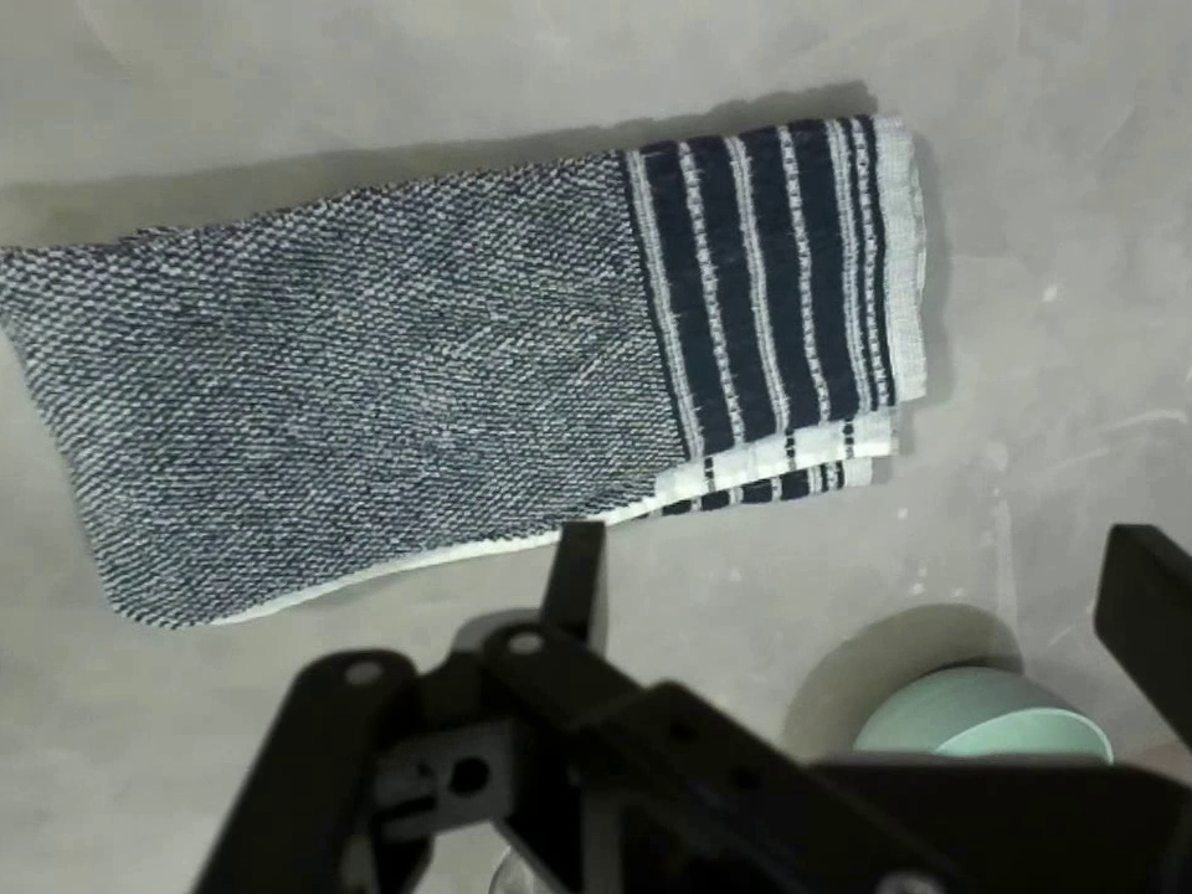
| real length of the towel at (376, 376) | 32.1cm. |
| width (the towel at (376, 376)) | 15.3cm. |
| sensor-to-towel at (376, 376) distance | 33.1cm. |
